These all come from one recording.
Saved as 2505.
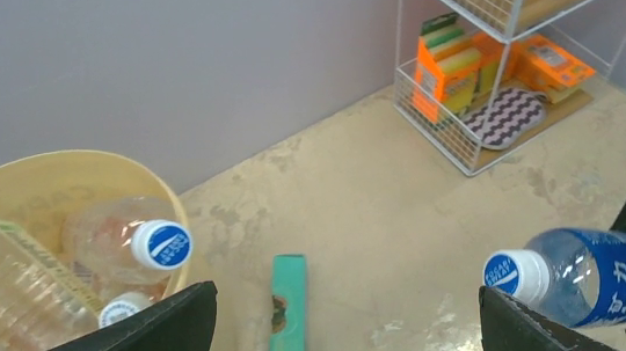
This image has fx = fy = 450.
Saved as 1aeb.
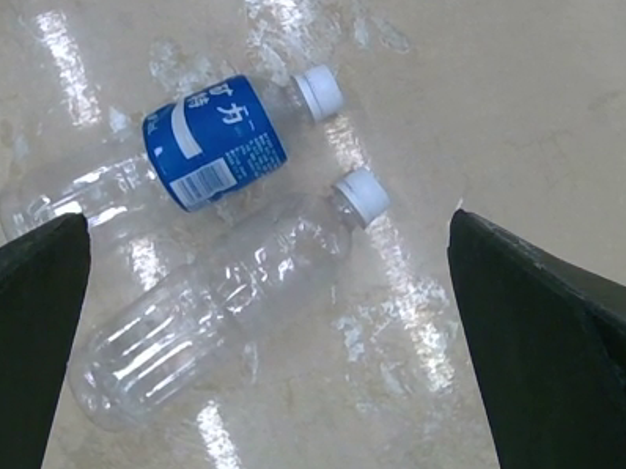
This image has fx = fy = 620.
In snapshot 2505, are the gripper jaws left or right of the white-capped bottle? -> left
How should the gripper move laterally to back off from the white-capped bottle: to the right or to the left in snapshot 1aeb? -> right
